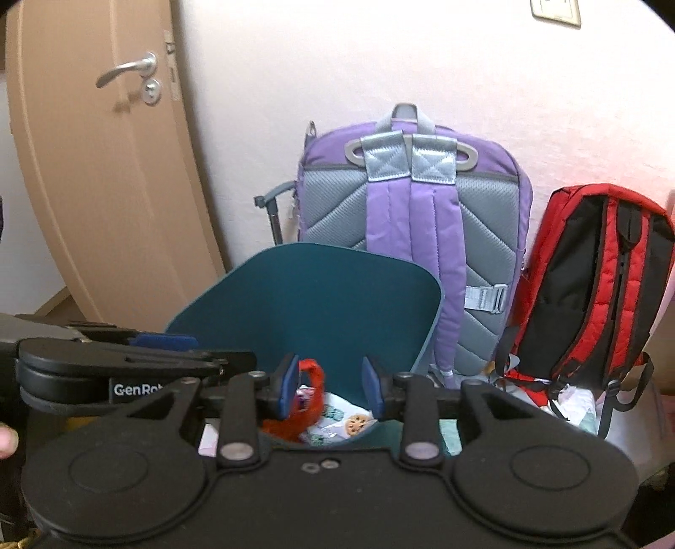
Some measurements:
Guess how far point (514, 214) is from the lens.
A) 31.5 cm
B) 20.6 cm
A)
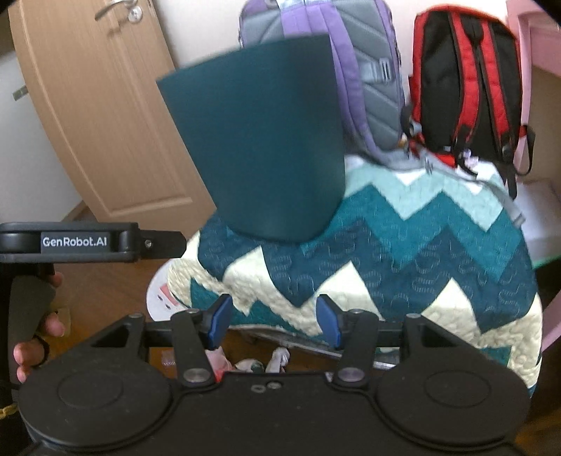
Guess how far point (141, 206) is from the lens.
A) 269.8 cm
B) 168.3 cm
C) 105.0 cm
C)
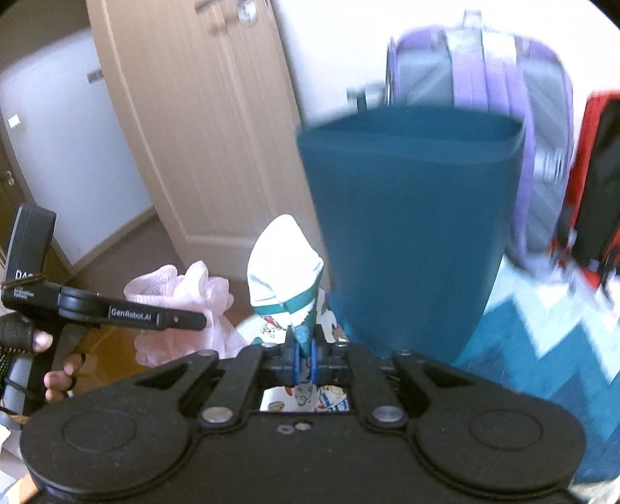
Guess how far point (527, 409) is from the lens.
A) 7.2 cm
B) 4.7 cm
B)
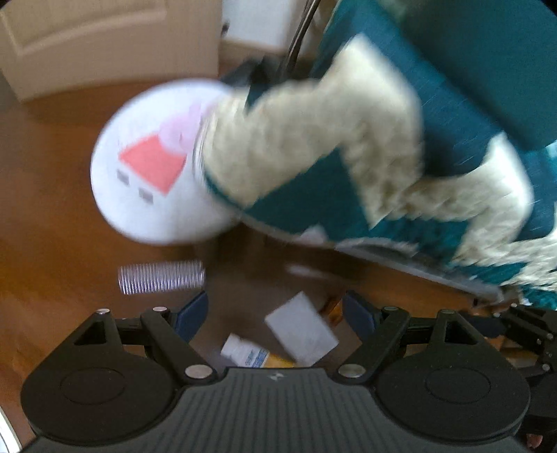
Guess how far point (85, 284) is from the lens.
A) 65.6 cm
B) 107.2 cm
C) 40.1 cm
C)
